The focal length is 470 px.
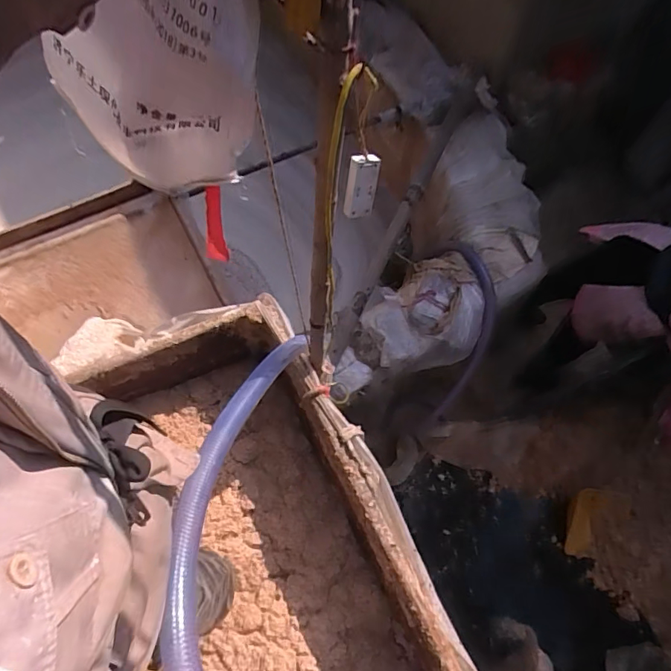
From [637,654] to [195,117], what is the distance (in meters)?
2.621

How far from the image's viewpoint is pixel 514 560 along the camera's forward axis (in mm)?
2138

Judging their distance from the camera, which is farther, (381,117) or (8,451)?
(381,117)

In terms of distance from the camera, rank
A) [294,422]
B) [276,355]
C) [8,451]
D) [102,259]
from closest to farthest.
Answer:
[8,451], [276,355], [294,422], [102,259]

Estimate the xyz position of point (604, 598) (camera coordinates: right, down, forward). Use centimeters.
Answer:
(124.3, 122.6, 213.2)

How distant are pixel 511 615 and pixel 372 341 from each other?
4.570ft

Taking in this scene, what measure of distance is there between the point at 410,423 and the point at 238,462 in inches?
44.84

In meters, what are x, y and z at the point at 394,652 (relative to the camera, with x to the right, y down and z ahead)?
(0.150, 0.815, 1.135)

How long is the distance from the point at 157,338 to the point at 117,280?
90.6cm

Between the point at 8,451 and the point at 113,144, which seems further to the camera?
the point at 113,144

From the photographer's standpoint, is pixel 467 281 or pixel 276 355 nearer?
pixel 276 355

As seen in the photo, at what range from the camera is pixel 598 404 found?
220.0cm

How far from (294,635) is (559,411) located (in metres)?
1.642

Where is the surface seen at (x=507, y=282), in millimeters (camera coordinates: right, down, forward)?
(692, -201, 2004)

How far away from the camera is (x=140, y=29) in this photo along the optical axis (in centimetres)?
45.0

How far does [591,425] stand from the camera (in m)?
2.276

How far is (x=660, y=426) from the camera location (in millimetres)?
2121

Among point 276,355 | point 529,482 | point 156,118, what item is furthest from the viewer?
point 529,482

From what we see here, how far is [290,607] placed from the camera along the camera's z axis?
3.673ft

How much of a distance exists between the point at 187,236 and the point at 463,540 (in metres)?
1.843

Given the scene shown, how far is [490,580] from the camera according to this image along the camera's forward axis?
2.099 metres

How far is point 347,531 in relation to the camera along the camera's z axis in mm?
1209

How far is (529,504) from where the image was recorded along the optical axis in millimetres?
2236
